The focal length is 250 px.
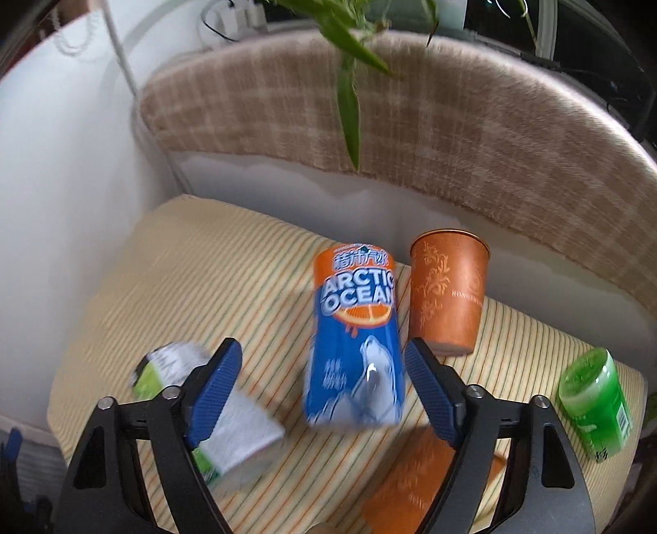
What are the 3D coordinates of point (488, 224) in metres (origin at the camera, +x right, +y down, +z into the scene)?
(0.146, -0.043, 0.187)

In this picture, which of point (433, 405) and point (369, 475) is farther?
point (369, 475)

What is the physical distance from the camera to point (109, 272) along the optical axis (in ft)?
0.918

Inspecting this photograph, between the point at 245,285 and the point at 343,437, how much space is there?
0.167 metres

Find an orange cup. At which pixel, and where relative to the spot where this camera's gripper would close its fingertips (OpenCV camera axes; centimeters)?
(448, 294), offset (8.4, -2.2, 2.8)

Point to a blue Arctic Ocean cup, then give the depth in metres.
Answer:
(355, 349), 0.139 metres

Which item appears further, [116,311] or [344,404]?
[116,311]

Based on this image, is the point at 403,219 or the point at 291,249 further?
the point at 291,249

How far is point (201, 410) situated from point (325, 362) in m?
0.083

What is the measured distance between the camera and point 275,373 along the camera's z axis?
0.197 m

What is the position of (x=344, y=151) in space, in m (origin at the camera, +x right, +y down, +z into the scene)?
(0.018, -0.108, 0.205)

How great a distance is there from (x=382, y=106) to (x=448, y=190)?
86 mm

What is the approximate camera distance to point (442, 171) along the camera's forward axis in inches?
6.87

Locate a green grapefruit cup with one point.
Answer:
(222, 419)

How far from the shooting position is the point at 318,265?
18.7cm

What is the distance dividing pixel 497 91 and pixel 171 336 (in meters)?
0.342

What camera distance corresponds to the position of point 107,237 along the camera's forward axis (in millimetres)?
309

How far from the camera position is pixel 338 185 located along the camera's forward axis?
9.81 inches

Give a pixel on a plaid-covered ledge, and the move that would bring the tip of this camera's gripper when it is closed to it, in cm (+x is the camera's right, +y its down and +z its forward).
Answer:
(411, 111), offset (6.2, -15.2, 1.7)

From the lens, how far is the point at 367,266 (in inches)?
6.69

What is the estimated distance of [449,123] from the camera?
0.139 m
